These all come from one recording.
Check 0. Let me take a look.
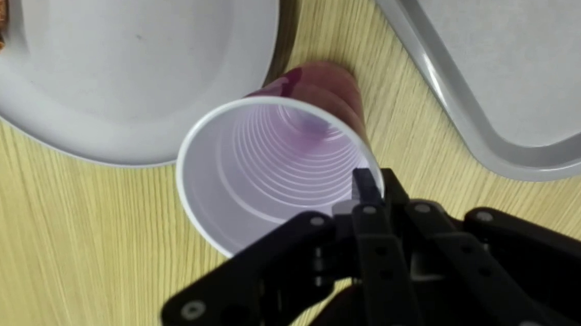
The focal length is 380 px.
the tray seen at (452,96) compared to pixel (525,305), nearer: pixel (525,305)
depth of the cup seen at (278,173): 20.5 cm
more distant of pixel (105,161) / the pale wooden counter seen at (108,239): the pale wooden counter seen at (108,239)
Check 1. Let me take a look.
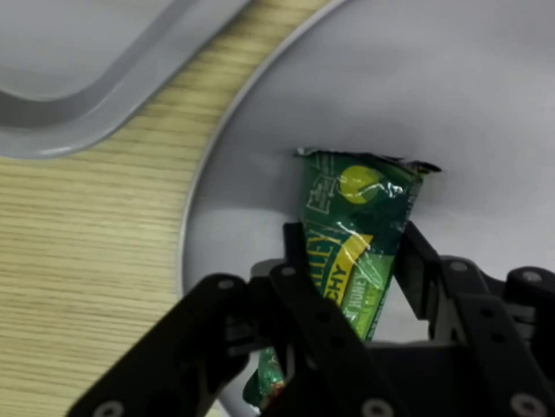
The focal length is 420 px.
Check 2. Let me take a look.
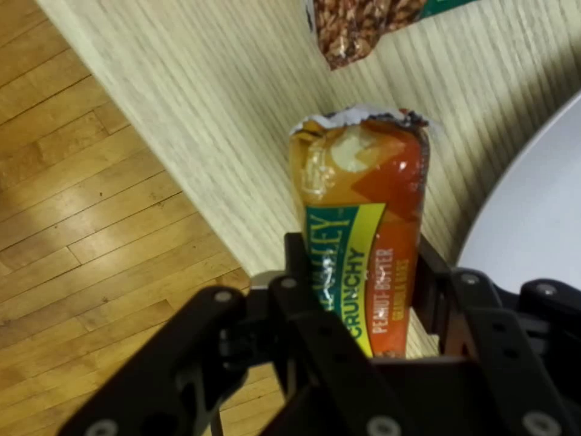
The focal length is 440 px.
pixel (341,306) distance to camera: 14.5 cm
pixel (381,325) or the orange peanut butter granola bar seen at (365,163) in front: the orange peanut butter granola bar seen at (365,163)
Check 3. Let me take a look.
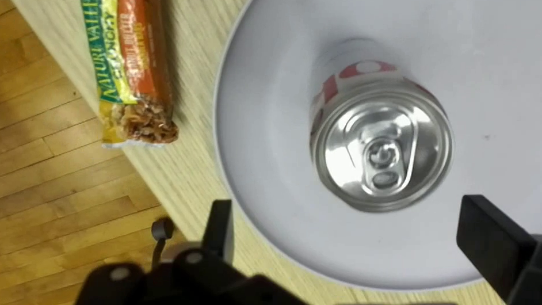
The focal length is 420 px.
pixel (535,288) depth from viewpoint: 9.4 cm
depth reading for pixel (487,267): 14.2 cm
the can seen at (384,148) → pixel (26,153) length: 124.5 cm
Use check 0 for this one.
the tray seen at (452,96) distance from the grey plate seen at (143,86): 22.0 cm
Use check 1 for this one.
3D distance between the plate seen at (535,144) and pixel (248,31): 11.9 cm
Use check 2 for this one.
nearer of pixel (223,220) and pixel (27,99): pixel (223,220)
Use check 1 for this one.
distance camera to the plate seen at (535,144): 16.7 cm
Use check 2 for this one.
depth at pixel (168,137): 18.4 cm
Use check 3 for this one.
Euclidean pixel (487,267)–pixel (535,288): 5.0 cm
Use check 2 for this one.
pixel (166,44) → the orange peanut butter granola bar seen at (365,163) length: 9.7 cm
